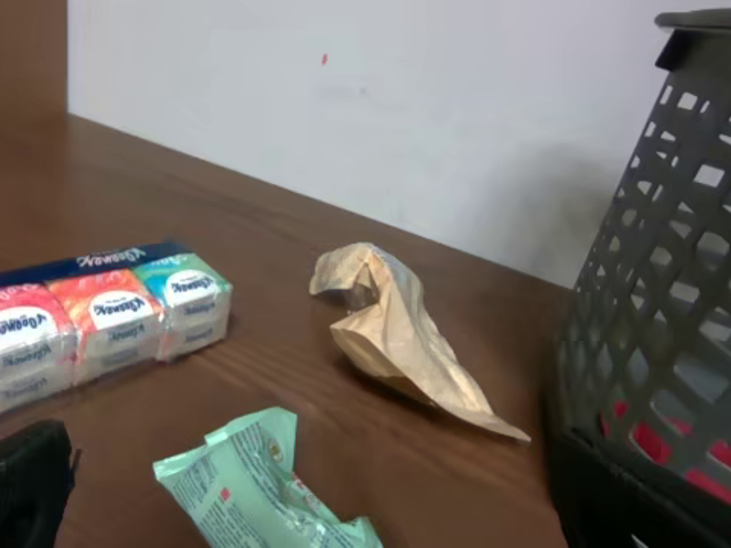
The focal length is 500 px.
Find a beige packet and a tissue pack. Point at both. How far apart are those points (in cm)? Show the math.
Beige packet: at (387, 335), depth ≈ 34.3 cm
Tissue pack: at (113, 309), depth ≈ 29.4 cm
Difference across the image ≈ 17.2 cm
Depth difference = 34.3 − 29.4 = 4.9 cm
Distance = √(difference across the image² + depth difference²) = √(17.2² + 4.9²) = 17.9 cm
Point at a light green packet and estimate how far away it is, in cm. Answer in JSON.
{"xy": [232, 481], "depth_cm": 23.5}
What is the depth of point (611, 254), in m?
0.332
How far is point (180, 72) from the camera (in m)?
0.629
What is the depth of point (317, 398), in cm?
34.8
